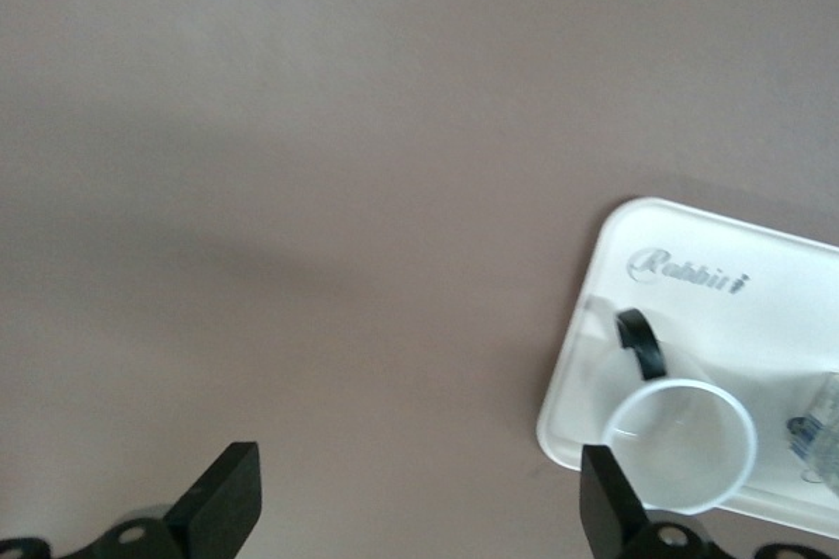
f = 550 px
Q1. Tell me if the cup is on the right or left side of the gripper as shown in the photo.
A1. right

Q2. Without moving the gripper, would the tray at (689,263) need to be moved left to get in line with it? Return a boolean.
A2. true

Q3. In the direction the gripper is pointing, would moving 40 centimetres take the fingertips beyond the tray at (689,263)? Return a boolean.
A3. true

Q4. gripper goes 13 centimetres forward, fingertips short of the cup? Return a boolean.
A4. true

